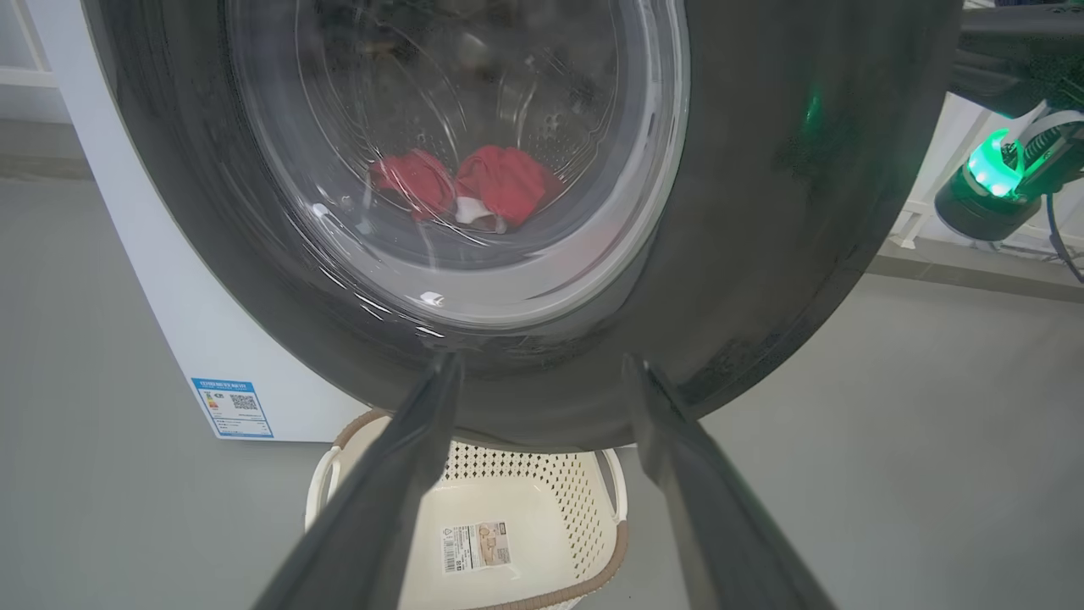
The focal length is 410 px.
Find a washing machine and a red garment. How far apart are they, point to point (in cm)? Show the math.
Washing machine: at (544, 185), depth ≈ 45.1 cm
Red garment: at (412, 172), depth ≈ 44.3 cm
Gap across the image ≈ 14.3 cm
Depth gap = 45.1 - 44.3 = 0.8 cm
Total distance = √(gap across the image² + depth gap²) = √(14.3² + 0.8²) = 14.3 cm
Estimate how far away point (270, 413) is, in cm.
52.6
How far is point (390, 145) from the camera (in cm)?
42.5
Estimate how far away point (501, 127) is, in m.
0.432
